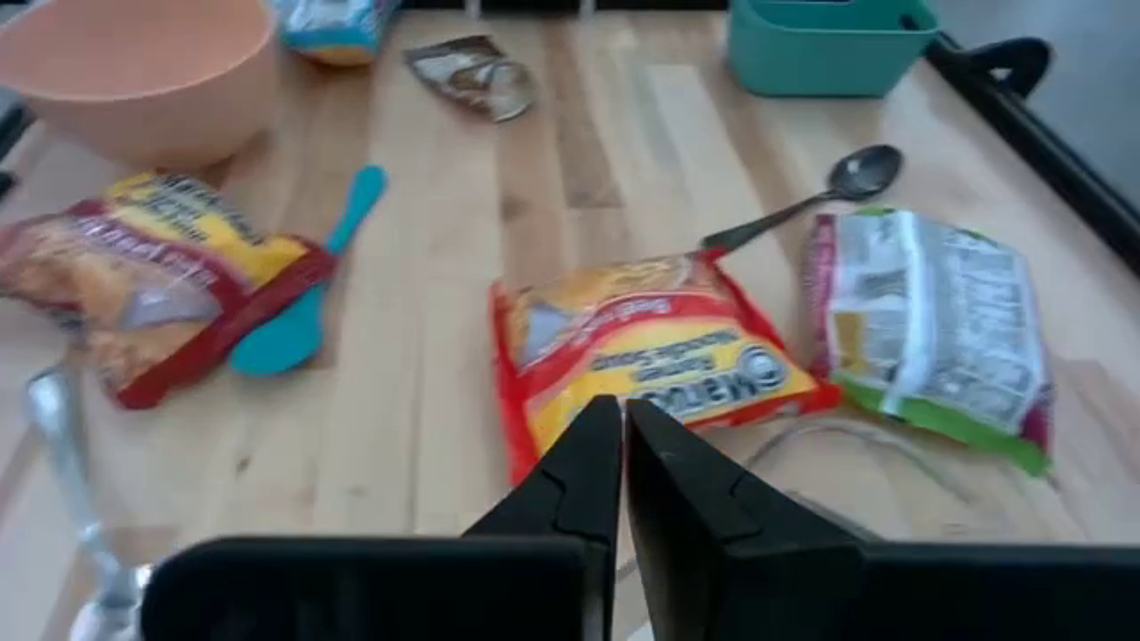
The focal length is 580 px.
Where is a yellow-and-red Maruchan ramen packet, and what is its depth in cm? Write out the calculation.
Location: (647, 328)
Opposite edges: (497, 385), (766, 321)
Apparent size = √((766 - 497)² + (385 - 321)²) = 277 px
Actual size ≈ 13.4 cm
Depth = focal length · actual size / apparent size = 580 · 13.4 / 277 = 28.1 cm
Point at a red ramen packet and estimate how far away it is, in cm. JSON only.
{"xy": [148, 266], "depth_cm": 26.3}
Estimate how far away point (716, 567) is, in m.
0.058
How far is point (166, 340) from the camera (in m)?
0.261
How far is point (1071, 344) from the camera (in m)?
0.330
